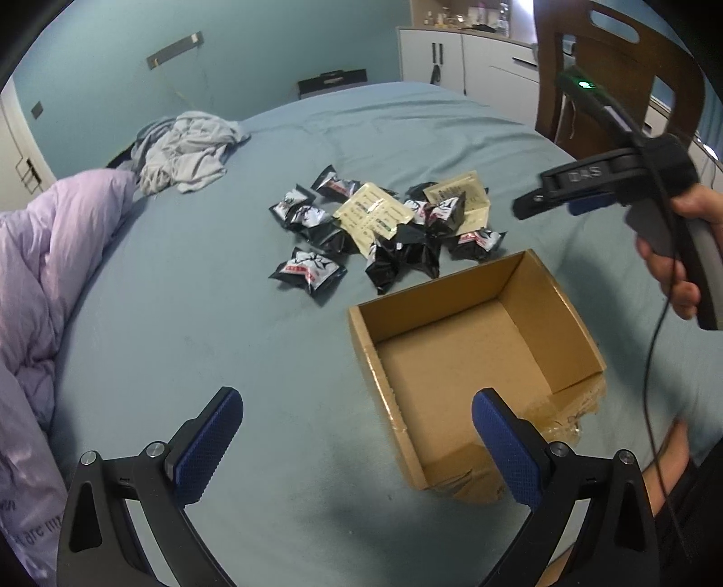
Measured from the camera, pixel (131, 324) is 12 in away.
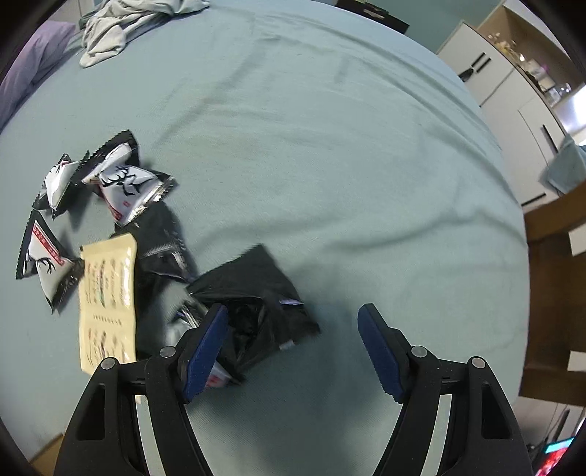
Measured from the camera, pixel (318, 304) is 4 in away.
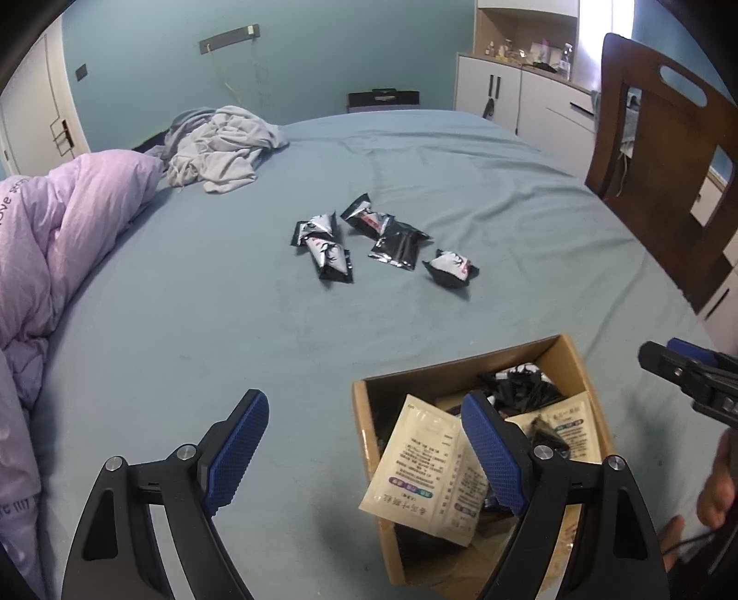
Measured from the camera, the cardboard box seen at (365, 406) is 6 in away.
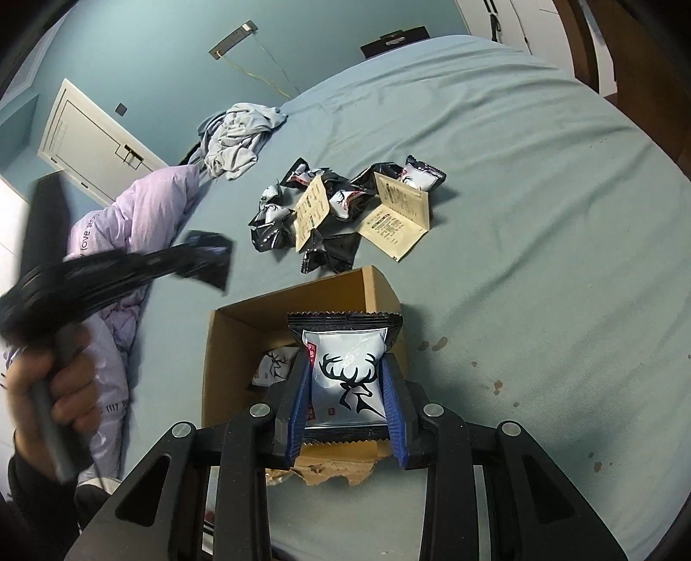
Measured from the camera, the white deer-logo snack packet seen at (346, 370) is 4 in away.
